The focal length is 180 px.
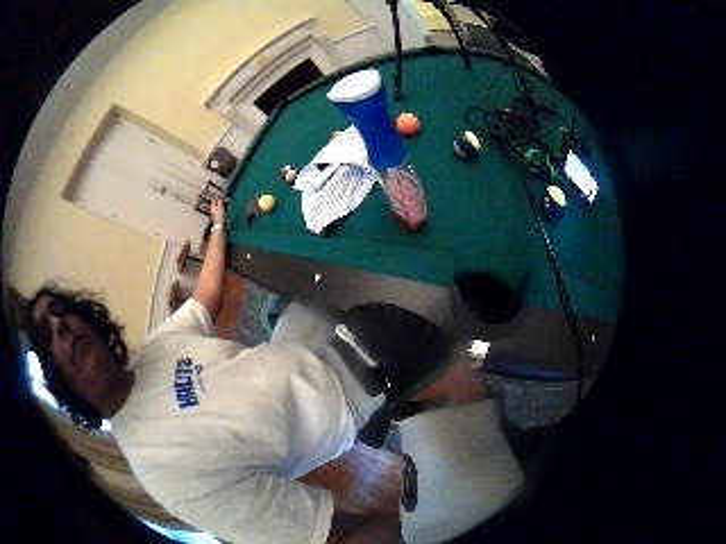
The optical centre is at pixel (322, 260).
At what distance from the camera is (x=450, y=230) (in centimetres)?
26.0

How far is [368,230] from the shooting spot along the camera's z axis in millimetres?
358

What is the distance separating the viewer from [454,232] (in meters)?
0.254

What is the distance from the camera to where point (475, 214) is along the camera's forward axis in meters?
0.237

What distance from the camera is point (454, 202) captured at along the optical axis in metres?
0.266

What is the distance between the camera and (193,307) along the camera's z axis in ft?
1.420

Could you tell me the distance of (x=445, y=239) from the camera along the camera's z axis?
26.1cm

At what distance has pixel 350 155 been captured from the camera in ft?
1.285

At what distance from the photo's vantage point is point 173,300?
1663 mm
